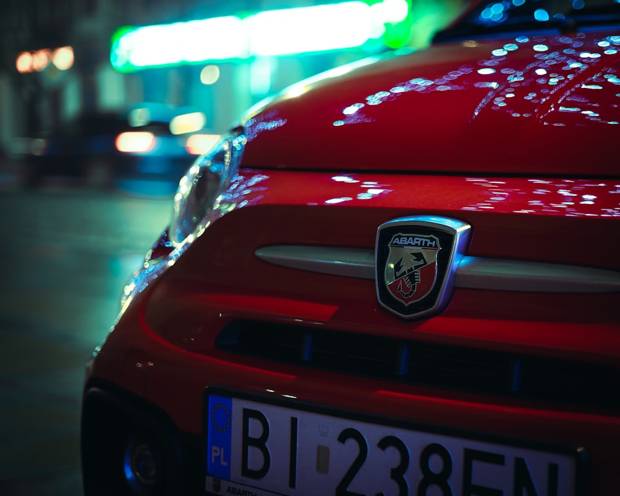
So how far is the abarth badge near (x=418, y=263) from the headlight lens near (x=205, y=185)? Give it in metres. Leave out the unit.
0.35

Could you work out the distance between the surface at (x=347, y=340) and the surface at (x=413, y=170)? Give it in metres. Leave out the unit.
0.25

Measure how far the surface at (x=599, y=319) and the surface at (x=500, y=77) are from each other. Give it in metres. Leave out the unit.
0.37

For this image, determine the depth of the abarth badge near (x=418, y=263). Give it in metres. Leave out the unit.
1.70

Estimate depth: the headlight lens near (x=205, y=185). Give it in metres. Leave out the unit.
1.86

Where along the depth axis is the surface at (x=500, y=77), counting from the camera? Give it in metres. Leave out the unit.
1.78

How far away does the surface at (x=599, y=319) sit from the point where this was shot? Give it in metres. Leave out the unit.
1.67

